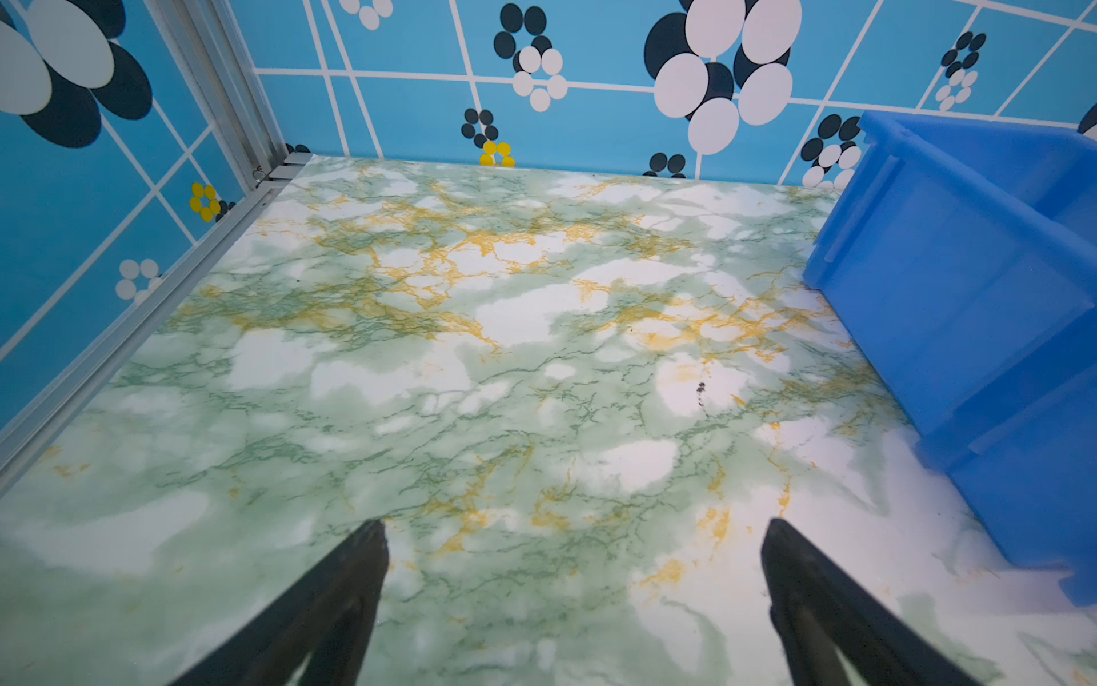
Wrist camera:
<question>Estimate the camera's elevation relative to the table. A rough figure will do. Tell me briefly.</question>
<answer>The lens's height over the table is 181 mm.</answer>
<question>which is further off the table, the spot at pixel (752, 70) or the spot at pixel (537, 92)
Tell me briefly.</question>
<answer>The one that's higher is the spot at pixel (752, 70).</answer>
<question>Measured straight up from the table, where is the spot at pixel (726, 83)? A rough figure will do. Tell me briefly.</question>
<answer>The spot at pixel (726, 83) is 74 mm above the table.</answer>
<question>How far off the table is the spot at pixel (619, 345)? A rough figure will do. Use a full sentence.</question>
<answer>Relative to the table, the height of the spot at pixel (619, 345) is 0 mm.</answer>
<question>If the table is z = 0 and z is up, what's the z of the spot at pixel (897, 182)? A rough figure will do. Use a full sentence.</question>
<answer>Measured up from the table, the spot at pixel (897, 182) is at 90 mm.</answer>
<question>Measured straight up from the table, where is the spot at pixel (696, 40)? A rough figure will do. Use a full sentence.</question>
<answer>Relative to the table, the height of the spot at pixel (696, 40) is 106 mm.</answer>
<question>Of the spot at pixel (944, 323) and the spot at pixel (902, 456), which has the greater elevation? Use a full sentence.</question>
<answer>Of the spot at pixel (944, 323) and the spot at pixel (902, 456), the spot at pixel (944, 323) is higher.</answer>
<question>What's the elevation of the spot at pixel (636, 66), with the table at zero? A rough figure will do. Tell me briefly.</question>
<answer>The spot at pixel (636, 66) is 81 mm above the table.</answer>
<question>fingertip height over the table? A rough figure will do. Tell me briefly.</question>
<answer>The tool tip's height over the table is 79 mm.</answer>
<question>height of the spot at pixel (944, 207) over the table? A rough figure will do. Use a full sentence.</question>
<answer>Measured up from the table, the spot at pixel (944, 207) is at 94 mm.</answer>
